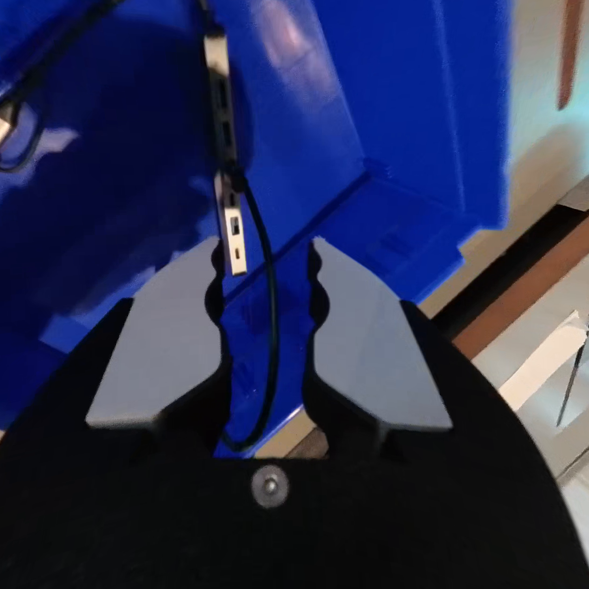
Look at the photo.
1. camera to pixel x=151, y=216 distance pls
188 mm
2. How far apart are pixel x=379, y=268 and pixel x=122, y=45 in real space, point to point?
193 mm
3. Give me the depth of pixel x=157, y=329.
81 mm
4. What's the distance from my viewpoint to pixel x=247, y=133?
189 mm
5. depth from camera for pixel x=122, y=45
135 mm
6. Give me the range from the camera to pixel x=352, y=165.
244 mm
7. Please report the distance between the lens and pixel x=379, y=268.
222 mm
